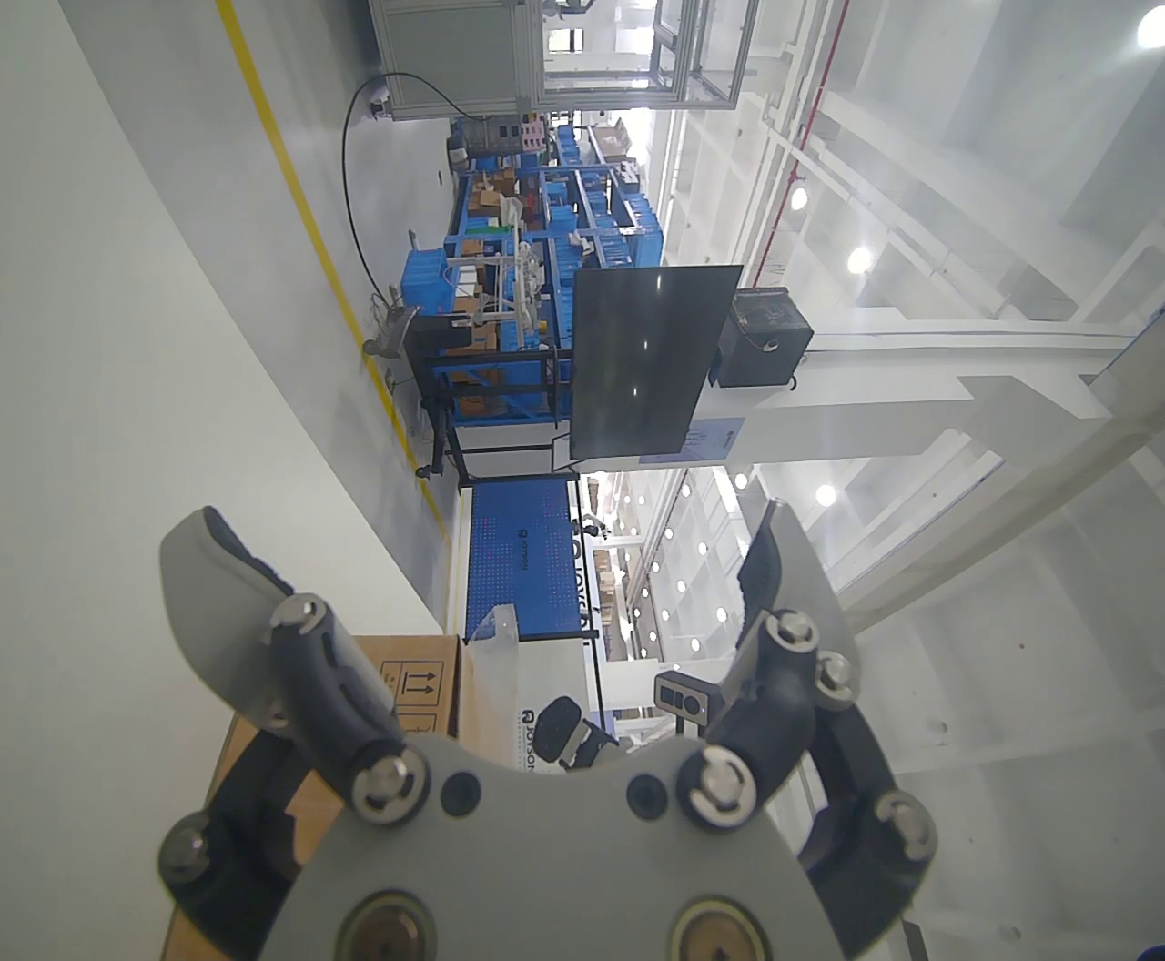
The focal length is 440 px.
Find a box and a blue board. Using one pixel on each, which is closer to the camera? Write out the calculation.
Box: pixel (422, 669), depth ≈ 30.7 cm
Blue board: pixel (520, 531), depth ≈ 376.3 cm
Depths: 30.7 < 376.3
Answer: box
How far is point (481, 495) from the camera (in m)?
3.991
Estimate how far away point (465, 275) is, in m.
3.186
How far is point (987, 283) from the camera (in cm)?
344.5
